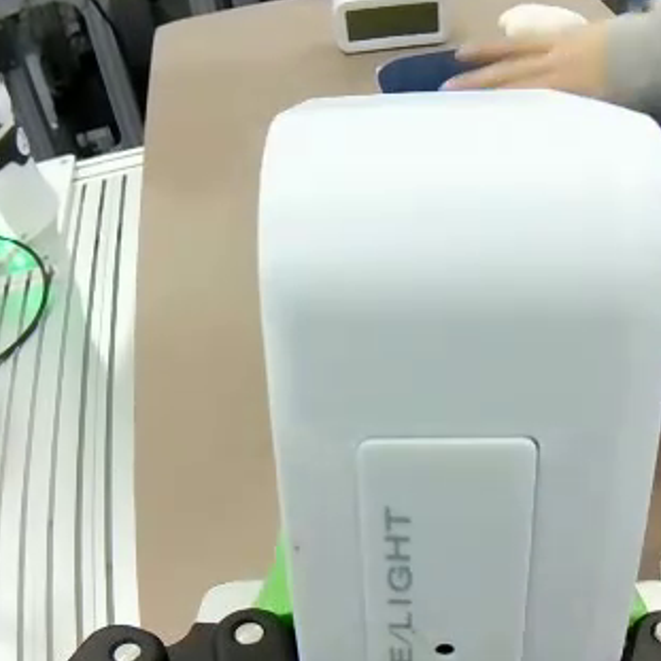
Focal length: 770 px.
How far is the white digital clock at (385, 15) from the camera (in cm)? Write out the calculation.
Real size ~ 13.1 cm
Edges: (335, 20), (448, 10)
Size in pixels = sqrt((448 - 335)**2 + (20 - 10)**2) = 113 px
Depth = focal length * real size / size in pixels = 770 * 13.1 / 113 = 89.3 cm
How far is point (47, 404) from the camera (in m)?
0.737
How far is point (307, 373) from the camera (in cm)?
8.1
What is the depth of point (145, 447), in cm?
52.6
